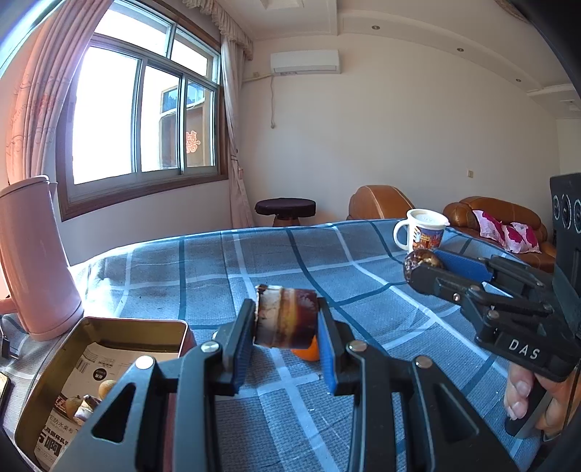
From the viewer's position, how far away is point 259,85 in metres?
2.13

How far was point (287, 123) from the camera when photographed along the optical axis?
2.27 meters

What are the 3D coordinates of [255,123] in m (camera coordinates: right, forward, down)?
(-0.344, 2.319, -1.478)

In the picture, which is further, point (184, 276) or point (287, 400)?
point (184, 276)

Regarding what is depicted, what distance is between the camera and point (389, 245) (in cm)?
46.7

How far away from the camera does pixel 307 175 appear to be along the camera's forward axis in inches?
95.88

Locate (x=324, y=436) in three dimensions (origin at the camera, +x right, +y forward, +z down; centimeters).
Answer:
(3.1, 12.3, 14.4)

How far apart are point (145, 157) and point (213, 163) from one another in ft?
3.11

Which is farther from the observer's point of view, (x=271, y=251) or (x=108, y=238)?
(x=108, y=238)

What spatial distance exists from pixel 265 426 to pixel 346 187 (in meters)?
2.52

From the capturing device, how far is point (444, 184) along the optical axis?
210.0cm

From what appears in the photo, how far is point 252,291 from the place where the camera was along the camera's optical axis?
0.32 metres

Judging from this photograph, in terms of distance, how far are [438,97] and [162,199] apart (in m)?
3.11

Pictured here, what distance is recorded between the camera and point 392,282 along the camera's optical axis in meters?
0.34

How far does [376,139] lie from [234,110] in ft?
5.21

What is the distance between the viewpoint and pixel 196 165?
6.332ft

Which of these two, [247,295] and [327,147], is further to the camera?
[327,147]
